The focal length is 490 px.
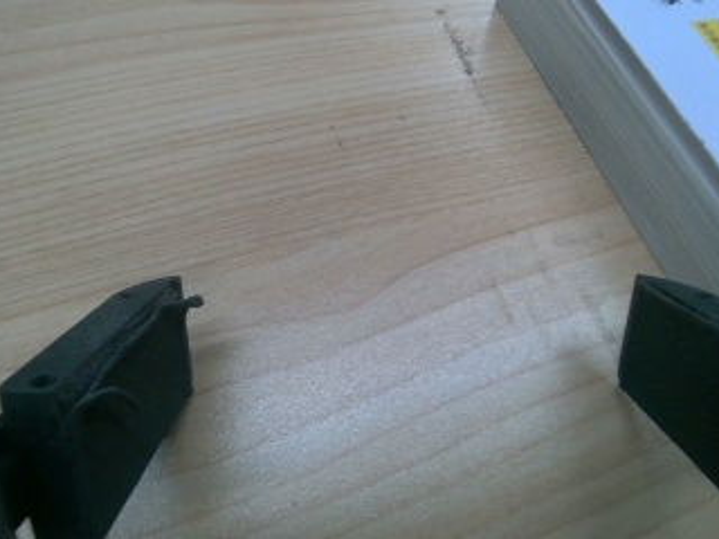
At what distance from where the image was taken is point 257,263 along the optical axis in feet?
0.37

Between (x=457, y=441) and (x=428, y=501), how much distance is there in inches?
0.50

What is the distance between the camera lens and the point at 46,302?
0.353 feet

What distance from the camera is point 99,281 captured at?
0.11 metres

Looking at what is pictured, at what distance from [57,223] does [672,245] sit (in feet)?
0.47

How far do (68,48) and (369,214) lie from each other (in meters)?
0.11

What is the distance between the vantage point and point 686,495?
93 millimetres

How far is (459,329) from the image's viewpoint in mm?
107

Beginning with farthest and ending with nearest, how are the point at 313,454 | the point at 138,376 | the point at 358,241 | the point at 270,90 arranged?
the point at 270,90 > the point at 358,241 > the point at 313,454 > the point at 138,376

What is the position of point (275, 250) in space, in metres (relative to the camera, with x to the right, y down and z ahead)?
(-0.020, -0.004, 0.114)

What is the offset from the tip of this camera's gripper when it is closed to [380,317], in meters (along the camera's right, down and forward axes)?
(-0.003, 0.003, -0.006)

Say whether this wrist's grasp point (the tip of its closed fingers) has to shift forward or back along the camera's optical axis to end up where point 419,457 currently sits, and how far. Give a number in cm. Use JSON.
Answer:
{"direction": "back", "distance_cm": 1.8}

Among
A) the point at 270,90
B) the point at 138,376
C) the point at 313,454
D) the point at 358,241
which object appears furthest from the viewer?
the point at 270,90

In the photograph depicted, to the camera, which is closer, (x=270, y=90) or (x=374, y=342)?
(x=374, y=342)

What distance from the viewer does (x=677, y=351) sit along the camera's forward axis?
7.6 centimetres

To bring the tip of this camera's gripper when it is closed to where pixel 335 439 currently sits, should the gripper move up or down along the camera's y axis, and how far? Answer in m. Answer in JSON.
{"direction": "down", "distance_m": 0.026}

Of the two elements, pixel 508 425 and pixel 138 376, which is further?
pixel 508 425

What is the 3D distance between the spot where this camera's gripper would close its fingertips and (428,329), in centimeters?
1.1

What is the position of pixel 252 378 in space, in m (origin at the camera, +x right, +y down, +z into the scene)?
(-0.022, 0.023, 0.101)

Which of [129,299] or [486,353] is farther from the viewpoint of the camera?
[486,353]

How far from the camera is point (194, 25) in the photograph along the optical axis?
0.15m

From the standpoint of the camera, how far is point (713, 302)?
0.08m

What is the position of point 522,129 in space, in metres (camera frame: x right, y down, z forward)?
(0.044, -0.038, 0.132)

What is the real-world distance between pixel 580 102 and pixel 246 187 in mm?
89

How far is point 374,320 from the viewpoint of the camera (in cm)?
10.7

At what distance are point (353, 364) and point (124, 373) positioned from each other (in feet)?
0.16

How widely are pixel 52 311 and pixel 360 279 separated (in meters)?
0.07
